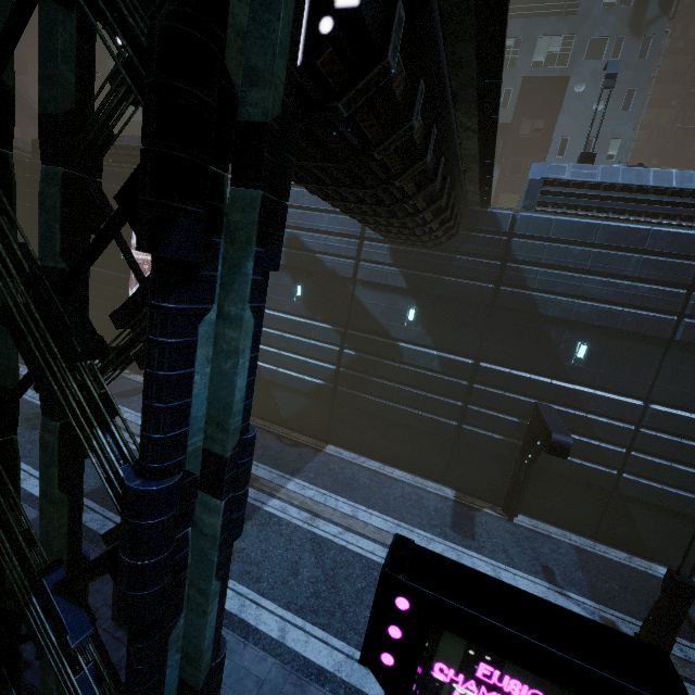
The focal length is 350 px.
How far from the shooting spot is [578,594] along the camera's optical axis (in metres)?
11.1

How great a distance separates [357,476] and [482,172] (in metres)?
12.5

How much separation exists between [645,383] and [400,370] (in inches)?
355

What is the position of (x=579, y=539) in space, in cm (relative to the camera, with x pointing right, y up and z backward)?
(923, -763, -1384)

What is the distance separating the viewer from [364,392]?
1655 cm

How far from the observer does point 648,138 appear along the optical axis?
4025 cm

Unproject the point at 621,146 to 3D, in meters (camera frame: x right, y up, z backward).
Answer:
(18.15, 13.33, -23.00)

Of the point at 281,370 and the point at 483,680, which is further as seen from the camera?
the point at 281,370

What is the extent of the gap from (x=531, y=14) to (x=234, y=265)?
3439 centimetres

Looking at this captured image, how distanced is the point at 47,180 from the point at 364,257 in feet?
41.5

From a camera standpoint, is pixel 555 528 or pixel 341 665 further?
pixel 555 528

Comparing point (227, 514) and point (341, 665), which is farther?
point (341, 665)

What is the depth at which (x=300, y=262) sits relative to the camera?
16766 millimetres

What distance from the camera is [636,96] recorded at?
73.5 feet

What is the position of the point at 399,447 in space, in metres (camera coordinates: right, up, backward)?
(2.44, -4.75, -16.42)

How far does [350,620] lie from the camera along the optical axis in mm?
8875

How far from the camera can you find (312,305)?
1708cm

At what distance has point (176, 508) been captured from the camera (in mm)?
2848

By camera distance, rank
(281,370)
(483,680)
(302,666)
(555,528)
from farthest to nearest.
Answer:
(281,370)
(555,528)
(302,666)
(483,680)

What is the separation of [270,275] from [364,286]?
5031mm

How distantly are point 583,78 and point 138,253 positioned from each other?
102ft

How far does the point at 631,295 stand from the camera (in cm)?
1232

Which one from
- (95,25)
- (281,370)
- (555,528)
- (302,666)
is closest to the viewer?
(95,25)
